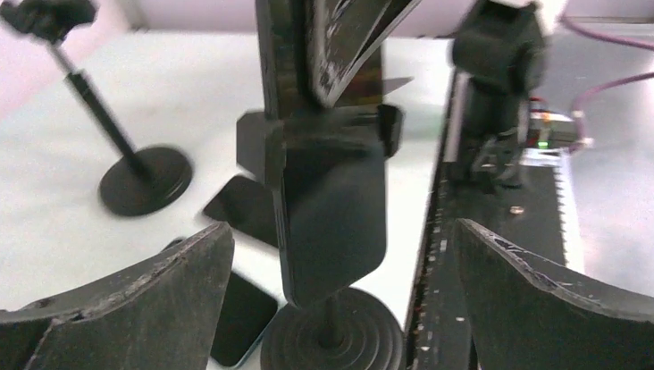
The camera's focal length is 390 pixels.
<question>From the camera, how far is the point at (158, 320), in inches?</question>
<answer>Somewhere near 3.7 inches.</answer>
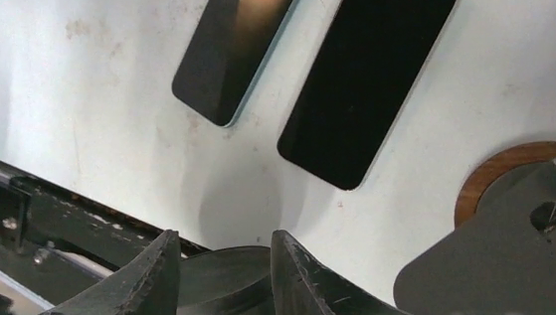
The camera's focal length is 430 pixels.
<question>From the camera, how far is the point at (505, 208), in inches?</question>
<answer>Somewhere near 8.0 inches.</answer>
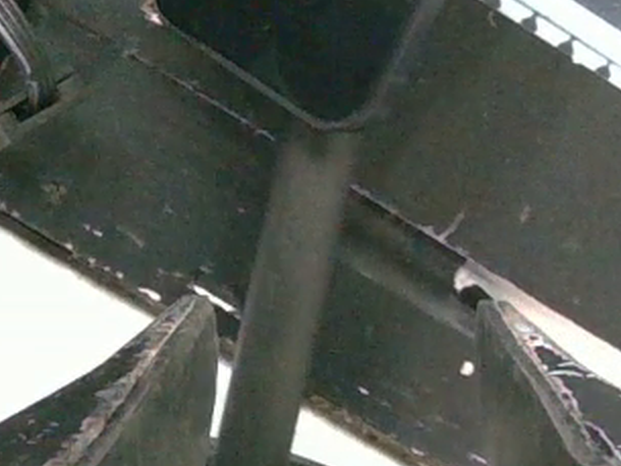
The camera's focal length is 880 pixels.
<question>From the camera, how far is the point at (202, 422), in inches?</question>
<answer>Somewhere near 5.3 inches.</answer>
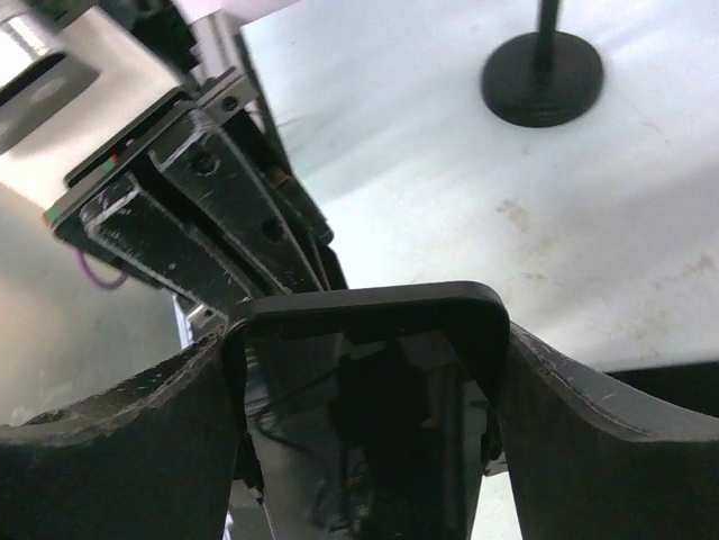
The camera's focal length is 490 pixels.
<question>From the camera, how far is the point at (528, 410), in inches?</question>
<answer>Somewhere near 4.2 inches.</answer>
